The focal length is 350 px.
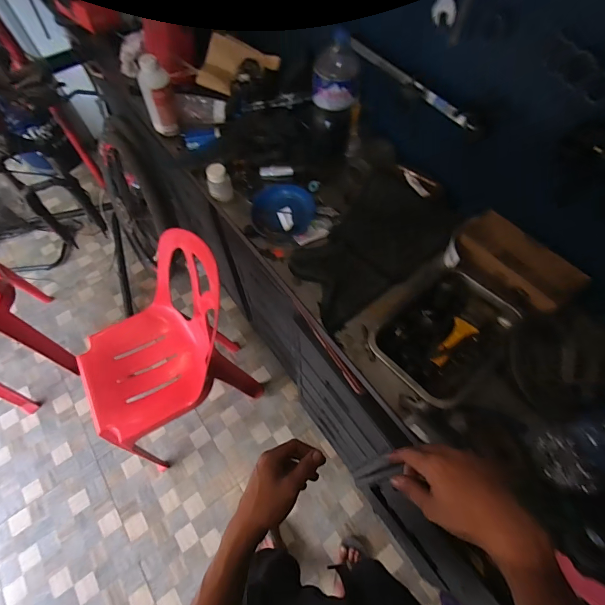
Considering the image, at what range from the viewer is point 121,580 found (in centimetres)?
118.4

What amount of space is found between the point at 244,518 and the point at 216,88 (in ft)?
3.496

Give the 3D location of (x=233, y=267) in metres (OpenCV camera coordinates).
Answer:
(-0.242, -0.123, 1.232)

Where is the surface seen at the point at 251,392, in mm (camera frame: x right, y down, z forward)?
(-212, 376, 1483)

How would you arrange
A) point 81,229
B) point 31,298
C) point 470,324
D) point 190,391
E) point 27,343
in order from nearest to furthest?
point 470,324
point 190,391
point 27,343
point 31,298
point 81,229

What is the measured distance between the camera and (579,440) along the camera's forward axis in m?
0.512

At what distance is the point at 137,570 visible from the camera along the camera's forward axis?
1.199 metres

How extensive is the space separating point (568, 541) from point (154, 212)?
1463mm

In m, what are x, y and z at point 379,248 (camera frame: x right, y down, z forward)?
(0.161, -0.113, 0.738)

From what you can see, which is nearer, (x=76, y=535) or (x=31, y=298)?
(x=76, y=535)

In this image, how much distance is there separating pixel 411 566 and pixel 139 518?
958mm

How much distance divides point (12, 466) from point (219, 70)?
1.595 meters

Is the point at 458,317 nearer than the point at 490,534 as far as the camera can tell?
No

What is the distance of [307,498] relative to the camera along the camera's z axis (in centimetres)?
128.3

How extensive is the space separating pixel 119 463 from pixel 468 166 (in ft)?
4.954

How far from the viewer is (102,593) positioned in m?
1.164

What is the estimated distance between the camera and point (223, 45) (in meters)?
0.997

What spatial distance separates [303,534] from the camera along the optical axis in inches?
48.65

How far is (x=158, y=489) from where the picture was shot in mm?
1318

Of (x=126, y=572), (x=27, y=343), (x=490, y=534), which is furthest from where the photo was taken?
(x=27, y=343)

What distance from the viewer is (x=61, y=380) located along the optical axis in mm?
1512

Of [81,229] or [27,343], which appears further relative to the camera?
[81,229]

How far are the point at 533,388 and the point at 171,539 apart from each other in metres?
1.268
